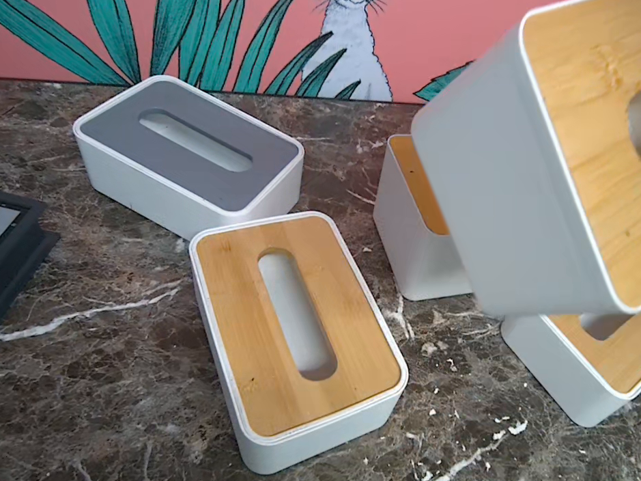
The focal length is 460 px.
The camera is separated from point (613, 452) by 359 millimeters.
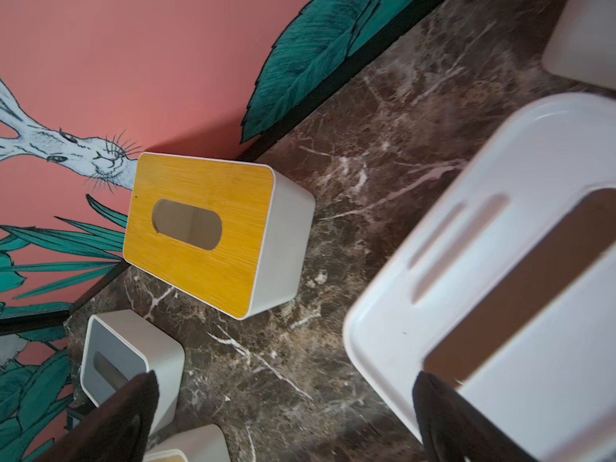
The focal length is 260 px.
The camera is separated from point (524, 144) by 155 millimeters.
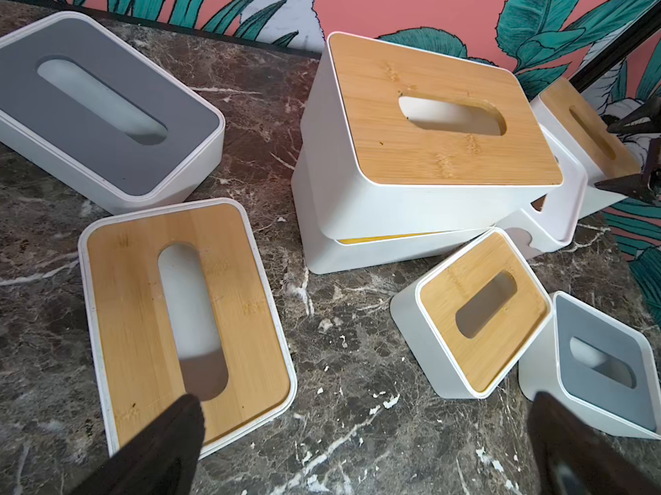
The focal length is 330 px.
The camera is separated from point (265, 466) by 306 millimeters.
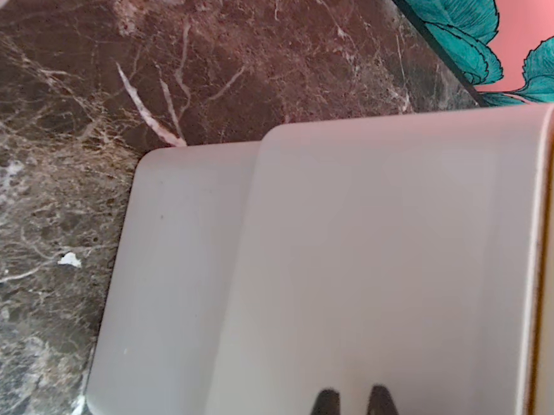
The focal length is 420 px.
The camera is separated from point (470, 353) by 82 millimeters.
